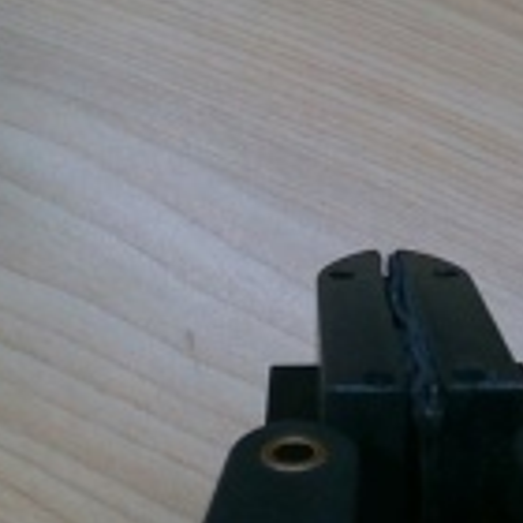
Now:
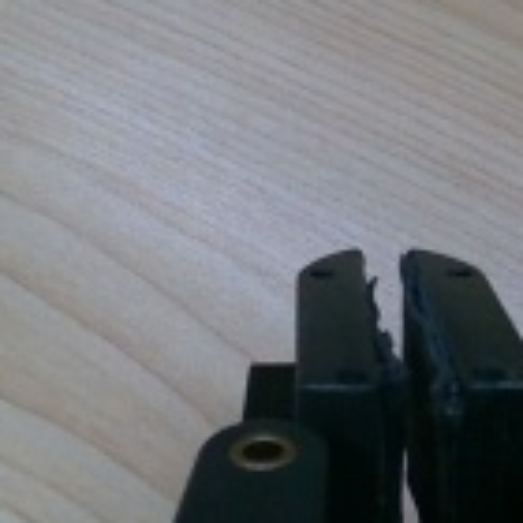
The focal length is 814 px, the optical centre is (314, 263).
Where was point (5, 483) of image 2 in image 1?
[23, 333]
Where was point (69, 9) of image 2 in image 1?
out of view
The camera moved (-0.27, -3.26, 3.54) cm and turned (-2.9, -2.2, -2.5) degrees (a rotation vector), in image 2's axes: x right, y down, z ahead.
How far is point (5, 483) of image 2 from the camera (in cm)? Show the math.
In image 1: (23, 333)
Lens distortion: small
Corrected for the turn = (23, 333) rotated by (2.9, 2.2, 2.5) degrees = (57, 279)
Shift in y = 279 − 483 = -204 px
Pixels from centre = 279 − 263 = 16 px
Depth = (focal length × move down − pixels from centre × move ahead) ÷ shift = (814 × (-3.26) − 16 × 3.54) ÷ (-204) = (-2653.64 − 56.64) ÷ (-204) = -2710.28 ÷ (-204) = 13.3 cm
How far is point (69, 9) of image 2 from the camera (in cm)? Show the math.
In image 1: out of view, so can't triangulate
Depth ≈ 18.1 cm
